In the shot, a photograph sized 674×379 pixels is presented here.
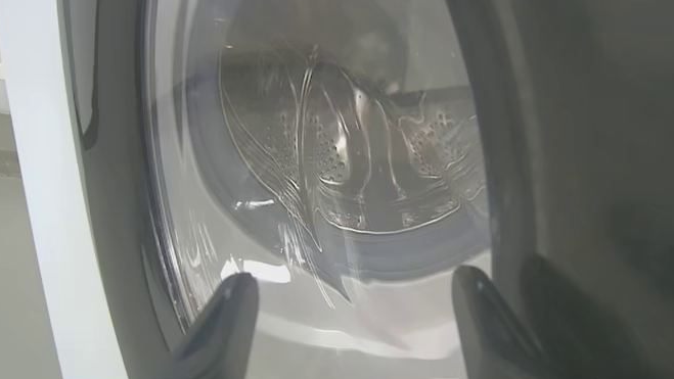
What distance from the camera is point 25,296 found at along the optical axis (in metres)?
0.831

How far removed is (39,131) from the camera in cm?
39.7

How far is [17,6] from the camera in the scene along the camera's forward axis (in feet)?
1.168

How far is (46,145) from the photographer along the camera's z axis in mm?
402

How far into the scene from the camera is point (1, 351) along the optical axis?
2.399 ft

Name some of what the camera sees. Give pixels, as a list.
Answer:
- washing machine door (328, 195)

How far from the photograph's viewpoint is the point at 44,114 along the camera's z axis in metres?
0.391
